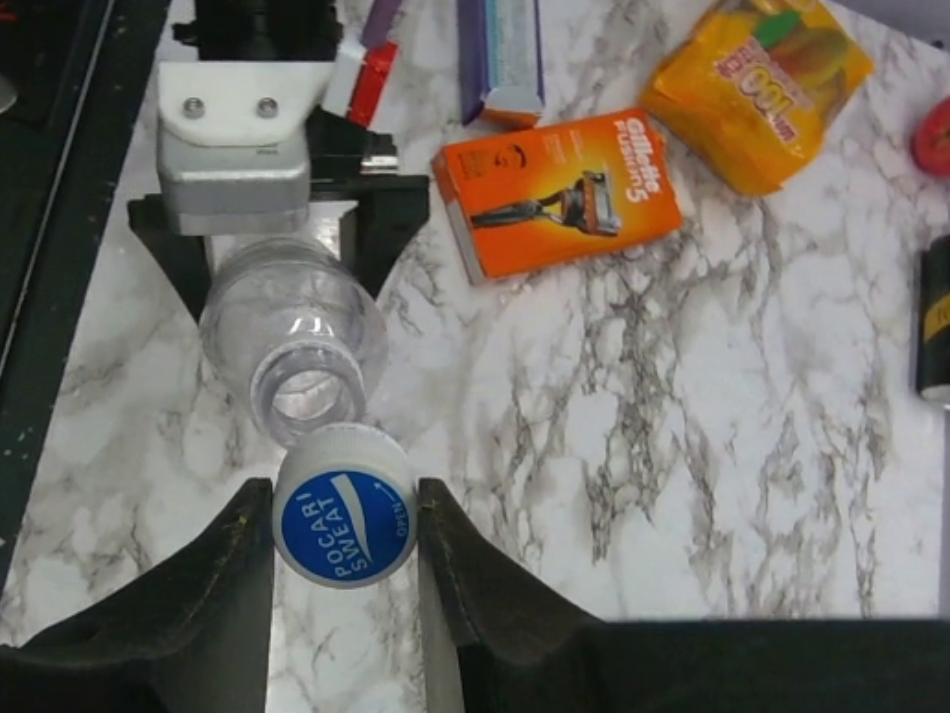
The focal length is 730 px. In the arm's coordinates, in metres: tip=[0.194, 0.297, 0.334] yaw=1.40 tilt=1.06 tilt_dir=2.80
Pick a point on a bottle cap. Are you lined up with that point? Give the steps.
Bottle cap: pixel (343, 518)
Going straight down, the gripper lands at: (349, 497)
Error right in the picture ≈ -0.005 m
Error up in the picture ≈ -0.004 m
Picture right, in the arm's axes = (cos(yaw), sin(yaw)) = (cos(1.40), sin(1.40)) = (0.170, 0.985)
Picture up, in the arm's axes = (-sin(yaw), cos(yaw)) = (-0.985, 0.170)
Move = error right · picture right + error up · picture up = -0.005 · (0.170, 0.985) + (-0.004) · (-0.985, 0.170) = (0.003, -0.006) m
Target = tip + move = (0.194, 0.297) + (0.003, -0.006) = (0.197, 0.291) m
Length of the move = √(0.003² + (-0.006)²) = 0.007 m
Lined up (within 0.02 m)? 0.007 < 0.02, so yes
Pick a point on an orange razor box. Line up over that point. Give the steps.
Orange razor box: pixel (560, 194)
Going straight down, the gripper lands at: (349, 497)
Error right in the picture ≈ 0.236 m
Error up in the picture ≈ 0.228 m
Picture right, in the arm's axes = (cos(yaw), sin(yaw)) = (cos(1.40), sin(1.40)) = (0.170, 0.985)
Picture up, in the arm's axes = (-sin(yaw), cos(yaw)) = (-0.985, 0.170)
Move = error right · picture right + error up · picture up = 0.236 · (0.170, 0.985) + 0.228 · (-0.985, 0.170) = (-0.184, 0.271) m
Target = tip + move = (0.194, 0.297) + (-0.184, 0.271) = (0.010, 0.568) m
Length of the move = √((-0.184)² + 0.271²) = 0.328 m
Lined up already (within 0.02 m)? 0.328 ≥ 0.02, so no
